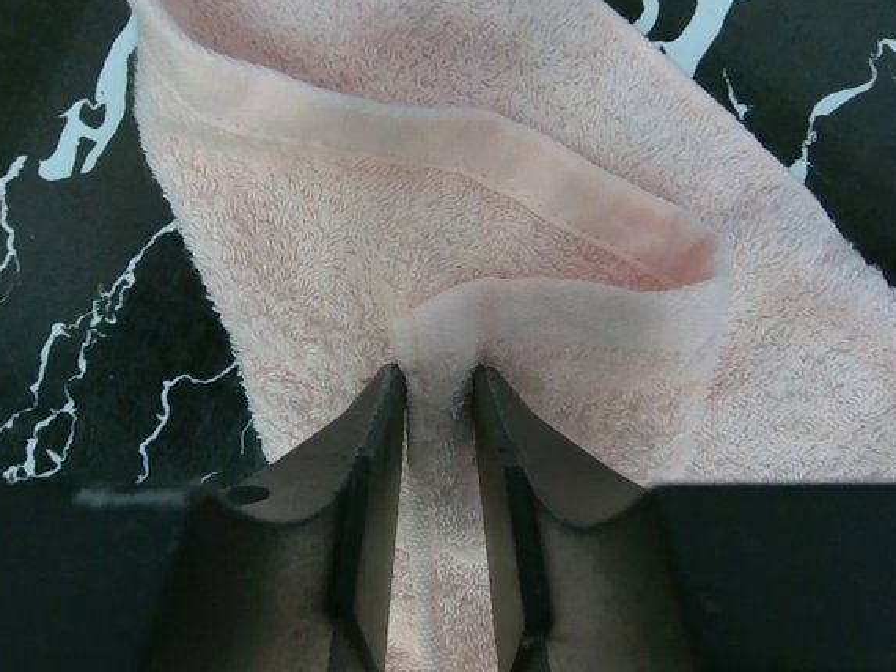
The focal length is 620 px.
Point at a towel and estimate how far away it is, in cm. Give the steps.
Pixel: (426, 161)
Endpoints: (227, 327), (725, 112)
Size in pixels = √((725 - 227)² + (327 - 112)²) = 542 px
Actual size ≈ 12.5 cm
Distance from the camera = focal length × actual size / size in pixels = 620 × 12.5 / 542 = 14.3 cm
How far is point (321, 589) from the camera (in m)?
0.06
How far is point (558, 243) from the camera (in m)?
0.14
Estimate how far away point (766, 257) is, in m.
0.13
